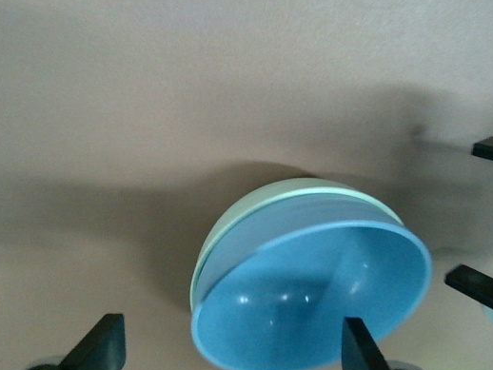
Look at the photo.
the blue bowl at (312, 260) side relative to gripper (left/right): right
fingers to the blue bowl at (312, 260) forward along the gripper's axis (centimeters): 9.6
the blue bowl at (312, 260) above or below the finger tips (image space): above
